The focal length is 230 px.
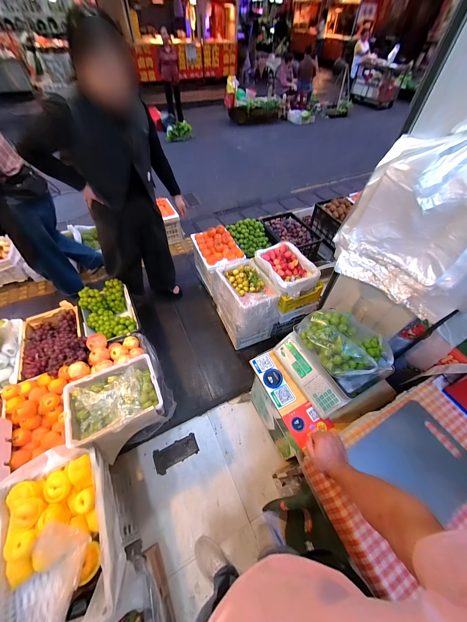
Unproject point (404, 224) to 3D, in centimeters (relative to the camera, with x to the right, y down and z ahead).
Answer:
(45.8, -23.2, 62.1)

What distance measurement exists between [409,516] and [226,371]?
1.216 m

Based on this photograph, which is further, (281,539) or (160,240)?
(160,240)

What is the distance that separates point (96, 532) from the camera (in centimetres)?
85.3

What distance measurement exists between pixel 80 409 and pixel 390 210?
1357 millimetres

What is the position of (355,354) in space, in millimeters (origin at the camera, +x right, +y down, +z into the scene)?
(409, 144, 774)

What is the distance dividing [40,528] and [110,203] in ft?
4.473

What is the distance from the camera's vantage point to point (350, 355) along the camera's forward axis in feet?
2.549

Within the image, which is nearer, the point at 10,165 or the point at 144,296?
the point at 10,165

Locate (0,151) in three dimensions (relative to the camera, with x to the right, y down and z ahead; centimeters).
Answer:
(-122.0, -83.4, 121.0)

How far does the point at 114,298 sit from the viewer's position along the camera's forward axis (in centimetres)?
158.6

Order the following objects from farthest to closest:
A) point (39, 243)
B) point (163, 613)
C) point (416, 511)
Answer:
point (39, 243)
point (163, 613)
point (416, 511)

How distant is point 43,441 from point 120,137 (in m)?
1.488

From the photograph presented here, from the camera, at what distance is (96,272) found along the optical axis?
2.069 m

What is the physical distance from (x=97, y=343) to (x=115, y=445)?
0.539 m

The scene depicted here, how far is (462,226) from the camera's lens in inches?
20.83

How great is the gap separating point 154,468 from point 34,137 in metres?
1.670

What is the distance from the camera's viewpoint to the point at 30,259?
154.4 cm

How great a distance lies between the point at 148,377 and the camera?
3.603 feet

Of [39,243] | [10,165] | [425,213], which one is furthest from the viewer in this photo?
[39,243]

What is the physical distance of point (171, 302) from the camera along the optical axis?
6.215ft

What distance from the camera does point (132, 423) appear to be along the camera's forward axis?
95.6 centimetres

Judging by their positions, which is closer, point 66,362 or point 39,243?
point 66,362
